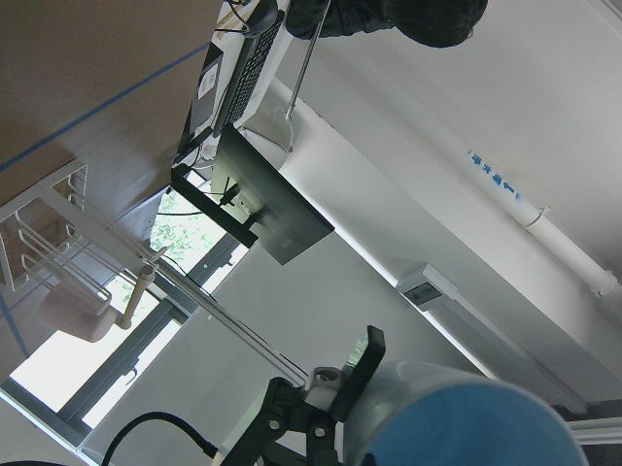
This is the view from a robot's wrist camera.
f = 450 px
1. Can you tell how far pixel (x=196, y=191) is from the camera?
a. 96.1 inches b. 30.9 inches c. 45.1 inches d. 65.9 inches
c. 45.1 inches
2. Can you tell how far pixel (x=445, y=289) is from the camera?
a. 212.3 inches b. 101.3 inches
b. 101.3 inches
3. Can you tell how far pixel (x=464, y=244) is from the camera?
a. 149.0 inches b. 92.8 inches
b. 92.8 inches
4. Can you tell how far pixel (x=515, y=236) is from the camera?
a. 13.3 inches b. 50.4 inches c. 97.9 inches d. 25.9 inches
c. 97.9 inches
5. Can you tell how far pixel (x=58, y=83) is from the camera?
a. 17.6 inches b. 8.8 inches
a. 17.6 inches
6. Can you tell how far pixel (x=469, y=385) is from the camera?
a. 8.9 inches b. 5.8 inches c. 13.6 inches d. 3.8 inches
a. 8.9 inches
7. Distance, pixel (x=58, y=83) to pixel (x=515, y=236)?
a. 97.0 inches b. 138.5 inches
a. 97.0 inches
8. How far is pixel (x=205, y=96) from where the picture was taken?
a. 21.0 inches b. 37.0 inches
b. 37.0 inches
